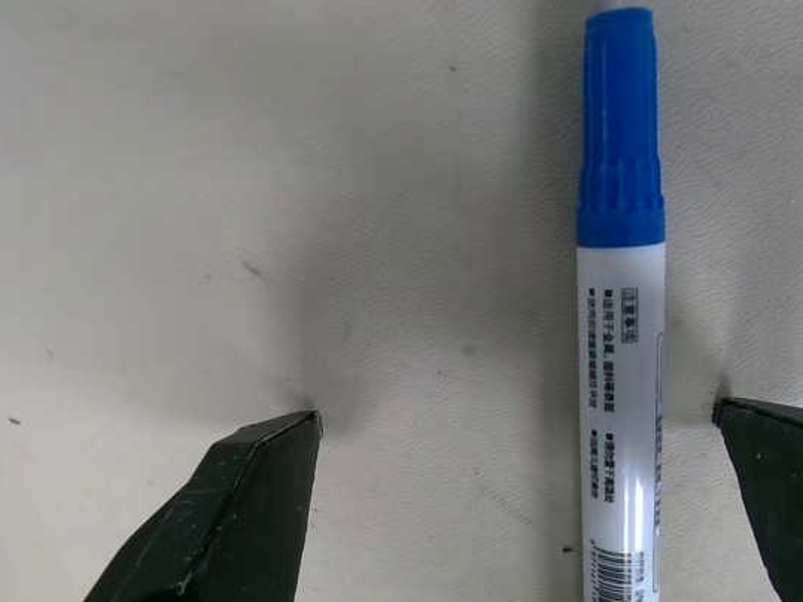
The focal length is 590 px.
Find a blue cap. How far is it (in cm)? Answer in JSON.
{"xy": [620, 212], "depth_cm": 8.6}
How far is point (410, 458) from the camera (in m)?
0.112
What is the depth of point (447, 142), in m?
0.093
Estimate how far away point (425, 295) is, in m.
0.102
